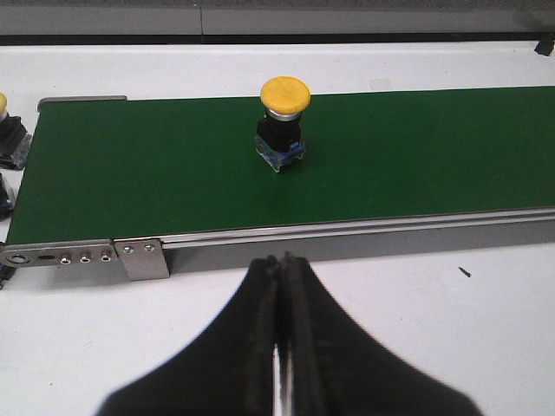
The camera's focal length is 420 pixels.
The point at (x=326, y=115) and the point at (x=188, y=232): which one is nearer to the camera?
The point at (x=188, y=232).
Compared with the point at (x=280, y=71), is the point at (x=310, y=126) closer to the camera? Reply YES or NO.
YES.
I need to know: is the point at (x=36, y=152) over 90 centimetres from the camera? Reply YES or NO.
NO.
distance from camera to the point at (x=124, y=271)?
Approximately 37.7 centimetres.
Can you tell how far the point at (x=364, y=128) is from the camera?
Approximately 40.6 centimetres.
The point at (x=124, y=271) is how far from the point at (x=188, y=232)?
Approximately 9.3 centimetres.
